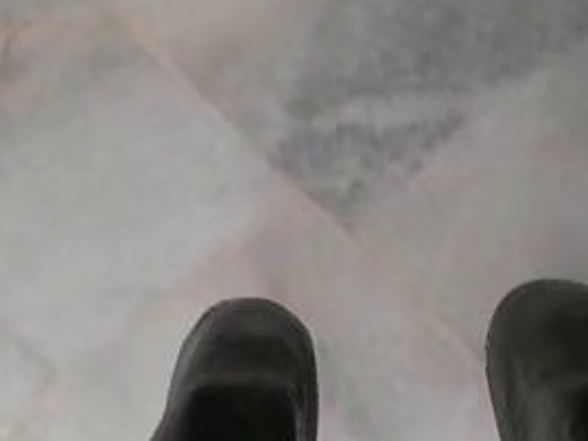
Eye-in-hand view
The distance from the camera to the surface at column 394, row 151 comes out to 24.5 inches.
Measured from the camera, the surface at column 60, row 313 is 26.3 inches away.
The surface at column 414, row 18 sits 24.4 inches from the camera.
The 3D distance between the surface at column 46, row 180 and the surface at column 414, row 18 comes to 11.3 inches.
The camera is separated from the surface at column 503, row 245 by 24.0 inches.
